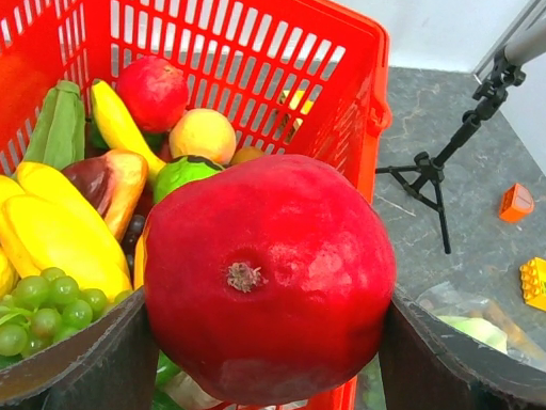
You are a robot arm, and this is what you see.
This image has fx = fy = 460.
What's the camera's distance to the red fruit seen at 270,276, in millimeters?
about 102 millimeters
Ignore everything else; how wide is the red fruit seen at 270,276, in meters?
about 0.066 meters
